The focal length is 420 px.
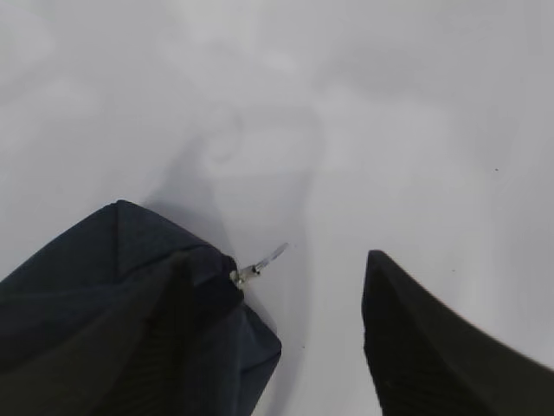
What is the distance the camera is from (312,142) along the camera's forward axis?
26.3 cm

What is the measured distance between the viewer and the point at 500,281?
24.2cm

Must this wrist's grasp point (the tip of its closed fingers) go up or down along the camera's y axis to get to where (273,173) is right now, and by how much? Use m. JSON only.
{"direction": "up", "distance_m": 0.037}

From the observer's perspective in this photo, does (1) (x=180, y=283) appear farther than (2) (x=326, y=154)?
No

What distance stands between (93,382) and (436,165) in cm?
22.9

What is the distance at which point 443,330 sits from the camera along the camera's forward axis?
0.261 ft

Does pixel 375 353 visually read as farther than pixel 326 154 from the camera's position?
No

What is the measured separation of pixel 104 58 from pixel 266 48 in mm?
108

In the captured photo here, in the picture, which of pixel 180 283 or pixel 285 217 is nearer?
pixel 180 283

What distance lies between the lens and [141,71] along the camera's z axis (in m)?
0.28

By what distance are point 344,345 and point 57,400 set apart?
0.692 ft

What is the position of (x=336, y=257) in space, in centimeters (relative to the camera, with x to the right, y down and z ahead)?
(3.4, 3.9, 25.4)

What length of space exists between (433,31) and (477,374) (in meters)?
0.24

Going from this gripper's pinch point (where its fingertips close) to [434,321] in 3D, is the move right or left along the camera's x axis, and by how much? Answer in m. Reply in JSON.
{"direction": "right", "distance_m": 0.031}

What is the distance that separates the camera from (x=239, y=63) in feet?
0.90

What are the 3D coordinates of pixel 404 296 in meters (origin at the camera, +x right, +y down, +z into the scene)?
(0.027, 0.023, 0.092)

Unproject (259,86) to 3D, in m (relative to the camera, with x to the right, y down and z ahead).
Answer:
(-0.012, -0.067, 0.271)

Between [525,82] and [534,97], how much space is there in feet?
0.03

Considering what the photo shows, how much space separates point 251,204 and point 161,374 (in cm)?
17.4

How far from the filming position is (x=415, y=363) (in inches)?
3.18

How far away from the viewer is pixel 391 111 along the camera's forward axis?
260 millimetres

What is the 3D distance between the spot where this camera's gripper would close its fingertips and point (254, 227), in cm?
14.0

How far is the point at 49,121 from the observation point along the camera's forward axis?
283 mm

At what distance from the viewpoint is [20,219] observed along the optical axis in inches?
10.92

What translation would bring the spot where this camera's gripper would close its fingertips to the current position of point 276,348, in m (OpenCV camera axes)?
(0.000, 0.064, 0.122)
